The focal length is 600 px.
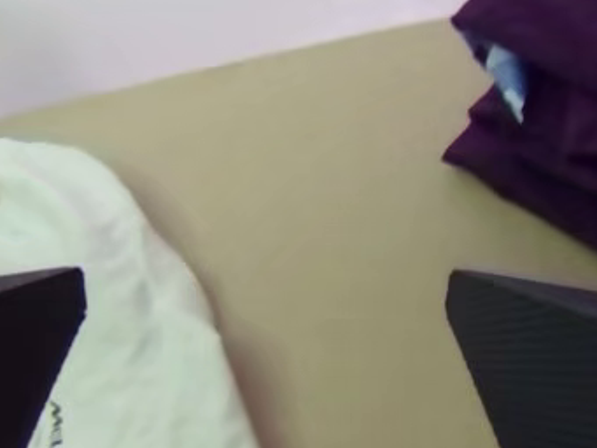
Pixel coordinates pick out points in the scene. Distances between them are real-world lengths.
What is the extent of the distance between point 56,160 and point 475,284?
0.456m

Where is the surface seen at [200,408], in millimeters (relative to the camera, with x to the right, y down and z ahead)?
(-45, 89, 275)

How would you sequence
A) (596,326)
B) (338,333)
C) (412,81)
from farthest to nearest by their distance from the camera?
1. (412,81)
2. (338,333)
3. (596,326)

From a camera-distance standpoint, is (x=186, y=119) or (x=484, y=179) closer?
(x=484, y=179)

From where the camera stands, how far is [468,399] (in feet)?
0.843

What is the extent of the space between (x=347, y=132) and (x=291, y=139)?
0.157ft

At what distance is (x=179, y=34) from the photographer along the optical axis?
2.456 ft

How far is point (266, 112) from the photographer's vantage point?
0.506 metres

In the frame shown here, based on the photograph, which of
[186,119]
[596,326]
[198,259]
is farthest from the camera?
[186,119]

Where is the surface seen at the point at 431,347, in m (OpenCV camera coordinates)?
(0.064, 0.061, 0.285)

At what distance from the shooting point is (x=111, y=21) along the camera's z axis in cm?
76.0

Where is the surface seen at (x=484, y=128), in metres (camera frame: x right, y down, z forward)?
(0.106, -0.052, 0.330)

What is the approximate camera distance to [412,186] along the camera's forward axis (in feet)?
1.226

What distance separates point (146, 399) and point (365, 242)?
0.505 ft

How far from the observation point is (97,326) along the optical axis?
334 mm

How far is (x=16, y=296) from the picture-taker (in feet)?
0.269

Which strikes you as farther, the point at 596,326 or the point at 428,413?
the point at 428,413

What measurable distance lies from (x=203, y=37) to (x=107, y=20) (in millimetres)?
145

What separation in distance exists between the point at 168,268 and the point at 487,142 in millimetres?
204

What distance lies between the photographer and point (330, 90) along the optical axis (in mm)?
496

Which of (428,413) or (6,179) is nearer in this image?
(428,413)

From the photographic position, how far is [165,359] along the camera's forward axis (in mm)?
305

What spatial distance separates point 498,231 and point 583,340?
0.263m
